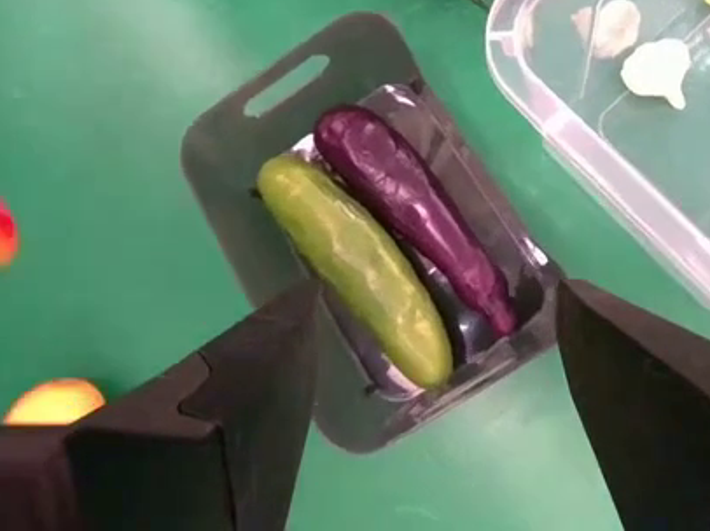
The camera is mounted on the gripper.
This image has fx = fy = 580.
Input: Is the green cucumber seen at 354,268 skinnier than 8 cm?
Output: Yes
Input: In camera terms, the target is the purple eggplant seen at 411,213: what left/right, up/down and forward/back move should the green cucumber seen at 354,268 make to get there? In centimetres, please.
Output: Right 3.2 cm, up 3.0 cm, forward 0.6 cm
